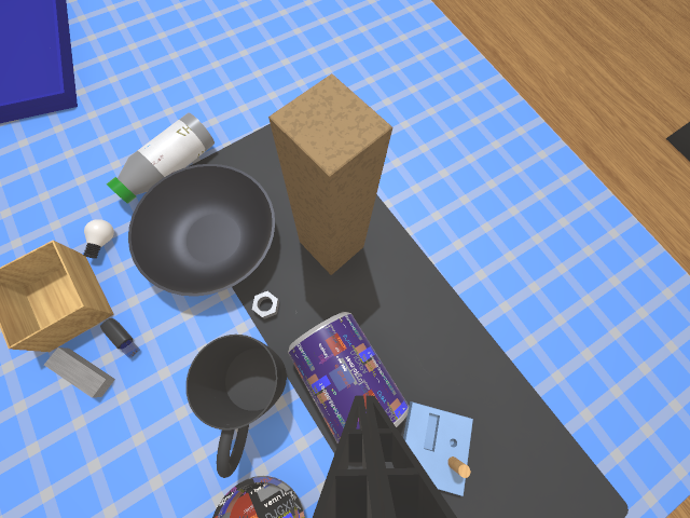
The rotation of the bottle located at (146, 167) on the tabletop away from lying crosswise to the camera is 48 degrees.
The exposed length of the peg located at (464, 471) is 3 cm.
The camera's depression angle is 71 degrees.
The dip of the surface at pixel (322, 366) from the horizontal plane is 22 degrees.
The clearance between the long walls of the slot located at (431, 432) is 1 cm.
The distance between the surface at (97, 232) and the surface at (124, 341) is 13 cm.
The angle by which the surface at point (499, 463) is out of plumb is 90 degrees.
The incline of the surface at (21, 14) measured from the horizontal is 0 degrees.
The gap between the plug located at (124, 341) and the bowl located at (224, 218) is 6 cm.
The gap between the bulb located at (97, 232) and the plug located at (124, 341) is 7 cm.
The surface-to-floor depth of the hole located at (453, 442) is 1 cm.
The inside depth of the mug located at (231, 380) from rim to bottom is 9 cm.
